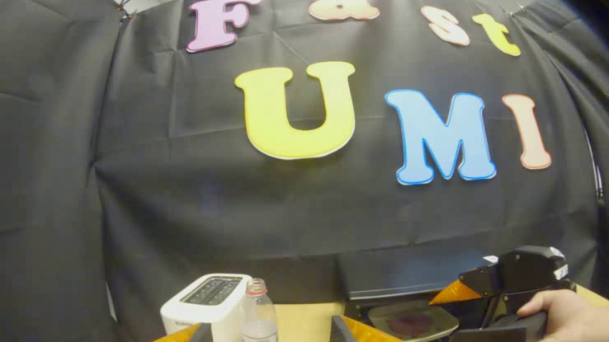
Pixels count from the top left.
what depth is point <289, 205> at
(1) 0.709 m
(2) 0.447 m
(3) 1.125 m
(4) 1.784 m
(1)
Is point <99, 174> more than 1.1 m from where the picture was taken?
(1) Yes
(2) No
(2)
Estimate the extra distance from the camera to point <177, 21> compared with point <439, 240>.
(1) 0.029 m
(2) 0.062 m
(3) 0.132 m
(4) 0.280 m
(3)
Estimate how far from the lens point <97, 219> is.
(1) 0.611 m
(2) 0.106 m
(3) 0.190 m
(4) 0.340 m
(1)
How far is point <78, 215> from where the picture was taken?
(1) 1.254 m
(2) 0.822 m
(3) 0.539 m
(3)
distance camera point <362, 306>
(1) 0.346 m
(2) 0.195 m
(1)
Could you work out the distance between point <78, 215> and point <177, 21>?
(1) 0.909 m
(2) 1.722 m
(1)
